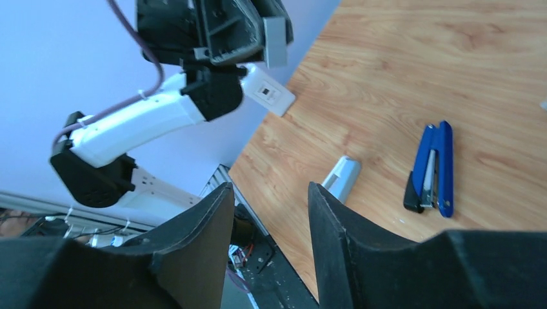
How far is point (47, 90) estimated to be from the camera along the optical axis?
0.63 metres

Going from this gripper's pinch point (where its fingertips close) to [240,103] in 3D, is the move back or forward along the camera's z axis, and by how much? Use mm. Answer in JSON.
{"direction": "forward", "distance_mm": 221}

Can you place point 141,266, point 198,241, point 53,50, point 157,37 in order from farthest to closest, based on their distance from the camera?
point 53,50, point 157,37, point 198,241, point 141,266

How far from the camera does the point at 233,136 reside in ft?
3.00

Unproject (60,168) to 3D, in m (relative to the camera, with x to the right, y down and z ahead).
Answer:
(-0.288, 0.021, 0.376)

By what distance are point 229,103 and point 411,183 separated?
0.31 meters

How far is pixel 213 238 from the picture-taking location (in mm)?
98

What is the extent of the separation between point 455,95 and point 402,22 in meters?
0.24

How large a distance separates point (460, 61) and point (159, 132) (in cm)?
52.1

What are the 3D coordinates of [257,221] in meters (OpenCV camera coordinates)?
(-0.035, 0.174, 0.701)

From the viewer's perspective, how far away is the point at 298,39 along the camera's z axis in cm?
85.6

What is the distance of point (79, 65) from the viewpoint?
0.64 metres

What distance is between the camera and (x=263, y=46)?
17.1 centimetres

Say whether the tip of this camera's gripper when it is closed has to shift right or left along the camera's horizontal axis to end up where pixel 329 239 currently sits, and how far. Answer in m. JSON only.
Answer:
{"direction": "right", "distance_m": 0.025}

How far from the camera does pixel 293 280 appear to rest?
1.836ft

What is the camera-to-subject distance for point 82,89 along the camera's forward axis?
2.162 ft

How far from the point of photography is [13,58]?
578 millimetres

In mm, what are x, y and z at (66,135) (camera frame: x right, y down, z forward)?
(-293, -25, 393)

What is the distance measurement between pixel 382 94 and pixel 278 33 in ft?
1.56

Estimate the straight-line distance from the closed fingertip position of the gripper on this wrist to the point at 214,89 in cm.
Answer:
23.0

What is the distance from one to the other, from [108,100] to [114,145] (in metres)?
0.39

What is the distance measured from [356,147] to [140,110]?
0.41 metres

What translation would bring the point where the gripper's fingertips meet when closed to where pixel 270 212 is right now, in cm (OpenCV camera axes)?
(0.6, 12.8, 53.5)

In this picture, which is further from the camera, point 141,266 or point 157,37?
point 157,37

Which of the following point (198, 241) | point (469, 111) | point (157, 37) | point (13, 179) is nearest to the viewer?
point (198, 241)

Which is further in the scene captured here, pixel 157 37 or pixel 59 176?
pixel 59 176

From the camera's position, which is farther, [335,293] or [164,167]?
[164,167]
